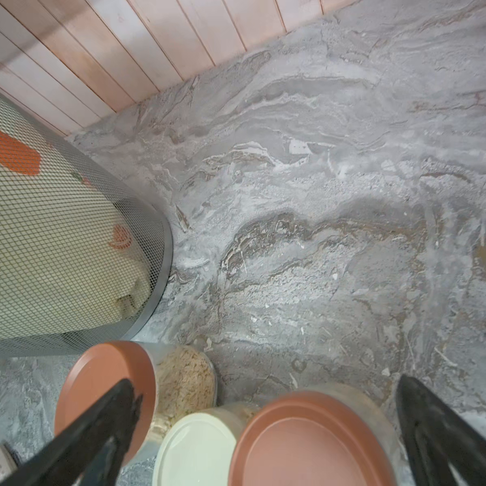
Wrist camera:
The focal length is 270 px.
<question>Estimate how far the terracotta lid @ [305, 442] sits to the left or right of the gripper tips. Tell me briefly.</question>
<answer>Best guess: 18 mm to the right.</answer>
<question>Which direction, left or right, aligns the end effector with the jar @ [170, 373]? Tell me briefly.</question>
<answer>From what I can see, left.</answer>
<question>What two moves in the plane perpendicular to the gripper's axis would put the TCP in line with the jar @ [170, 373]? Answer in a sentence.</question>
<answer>Move 89 mm to the left and 118 mm down.</answer>
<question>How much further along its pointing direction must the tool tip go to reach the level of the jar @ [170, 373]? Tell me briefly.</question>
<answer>The jar @ [170, 373]: 102 mm.</answer>
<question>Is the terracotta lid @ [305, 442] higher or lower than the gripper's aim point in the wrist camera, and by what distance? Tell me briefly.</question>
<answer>Should be 61 mm down.</answer>
